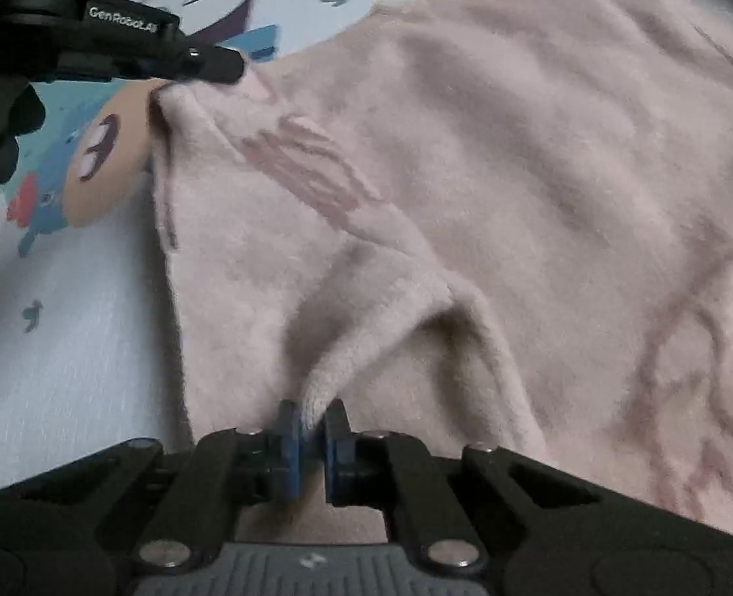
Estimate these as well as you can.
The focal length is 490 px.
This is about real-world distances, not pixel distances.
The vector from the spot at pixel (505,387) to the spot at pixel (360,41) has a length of 23.6 centimetres.
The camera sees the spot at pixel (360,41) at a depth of 28.5 centimetres.
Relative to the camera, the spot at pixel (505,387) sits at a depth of 15.7 centimetres.
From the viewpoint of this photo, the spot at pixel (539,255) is 19.8 centimetres away.
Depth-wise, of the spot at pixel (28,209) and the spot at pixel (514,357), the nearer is the spot at pixel (514,357).
